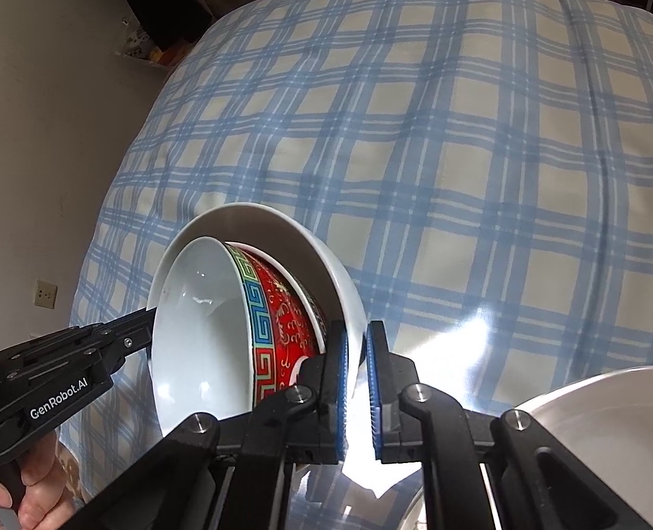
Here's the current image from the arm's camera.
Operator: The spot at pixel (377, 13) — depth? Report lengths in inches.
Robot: 8.5 inches
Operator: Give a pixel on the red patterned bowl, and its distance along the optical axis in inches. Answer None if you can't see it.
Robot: (280, 320), 4.6 inches
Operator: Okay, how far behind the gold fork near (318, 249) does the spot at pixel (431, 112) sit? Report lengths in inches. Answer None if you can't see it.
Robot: None
